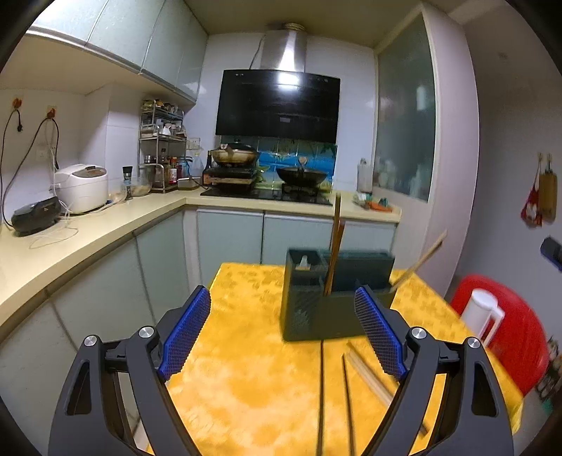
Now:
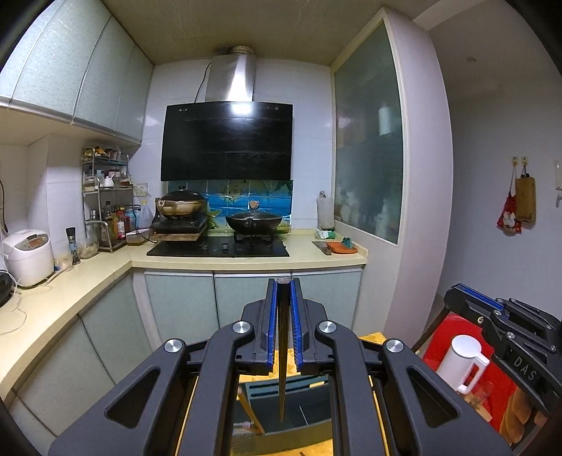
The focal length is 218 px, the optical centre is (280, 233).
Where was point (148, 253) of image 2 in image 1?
[201, 194]
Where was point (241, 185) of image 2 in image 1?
[290, 145]
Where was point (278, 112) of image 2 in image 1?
[327, 83]
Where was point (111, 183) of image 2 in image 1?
[168, 132]
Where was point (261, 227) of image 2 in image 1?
[309, 179]
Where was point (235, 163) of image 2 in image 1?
[286, 124]
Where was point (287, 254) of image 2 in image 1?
[330, 204]
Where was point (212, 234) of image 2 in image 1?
[259, 187]
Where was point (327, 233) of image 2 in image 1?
[365, 196]
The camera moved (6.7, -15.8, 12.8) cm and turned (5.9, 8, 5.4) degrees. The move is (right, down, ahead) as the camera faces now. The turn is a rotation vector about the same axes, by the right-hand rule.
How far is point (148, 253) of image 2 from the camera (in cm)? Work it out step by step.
Match in image 1: (201, 194)
Lens distortion: too large to triangulate
Depth by eye ≈ 98.6 cm
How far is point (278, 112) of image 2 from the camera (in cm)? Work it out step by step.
Match in image 1: (327, 83)
Lens distortion: too large to triangulate
Depth by eye ≈ 124.1 cm
